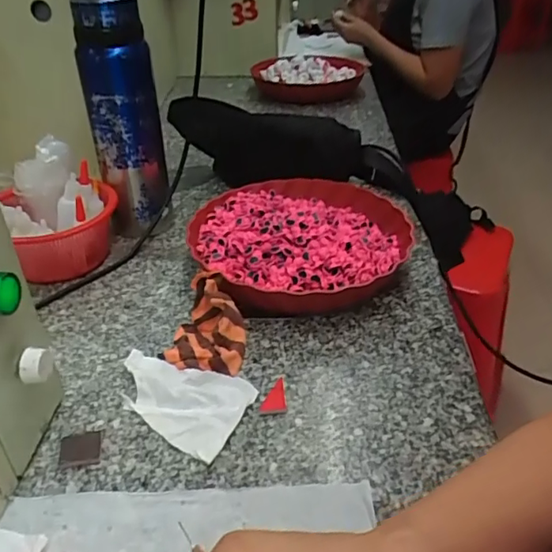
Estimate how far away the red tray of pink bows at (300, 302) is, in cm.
62.3
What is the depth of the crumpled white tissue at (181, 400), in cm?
46.3
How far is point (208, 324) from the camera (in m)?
0.48
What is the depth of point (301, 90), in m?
1.15
